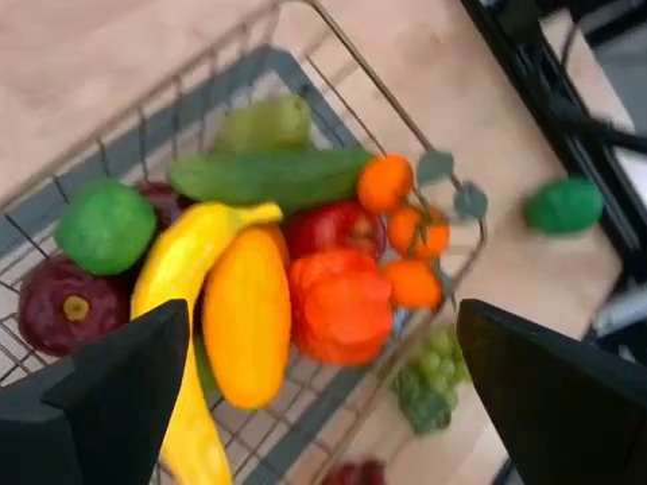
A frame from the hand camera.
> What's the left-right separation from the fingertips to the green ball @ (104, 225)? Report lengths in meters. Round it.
0.10 m left
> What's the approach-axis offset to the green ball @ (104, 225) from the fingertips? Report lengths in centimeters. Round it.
approximately 11 cm
